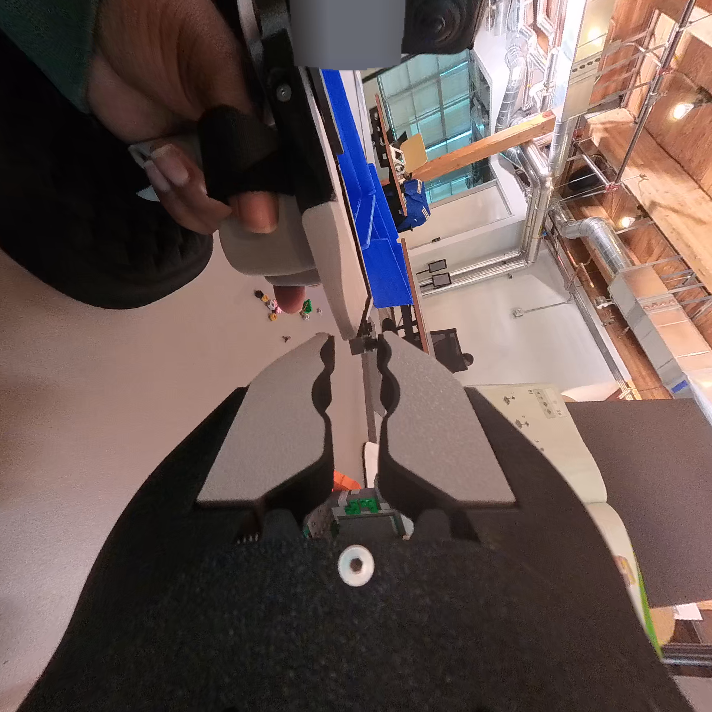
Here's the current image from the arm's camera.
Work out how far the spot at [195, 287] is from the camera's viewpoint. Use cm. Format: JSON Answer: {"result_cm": 22.1}
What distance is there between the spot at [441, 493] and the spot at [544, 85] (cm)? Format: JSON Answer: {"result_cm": 512.0}
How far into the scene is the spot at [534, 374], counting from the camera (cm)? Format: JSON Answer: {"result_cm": 448.4}
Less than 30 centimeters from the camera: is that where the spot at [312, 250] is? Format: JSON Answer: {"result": true}
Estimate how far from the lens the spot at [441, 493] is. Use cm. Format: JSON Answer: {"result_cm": 6.4}
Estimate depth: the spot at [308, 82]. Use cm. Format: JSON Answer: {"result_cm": 11.4}
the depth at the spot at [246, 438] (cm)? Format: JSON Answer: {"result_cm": 7.7}
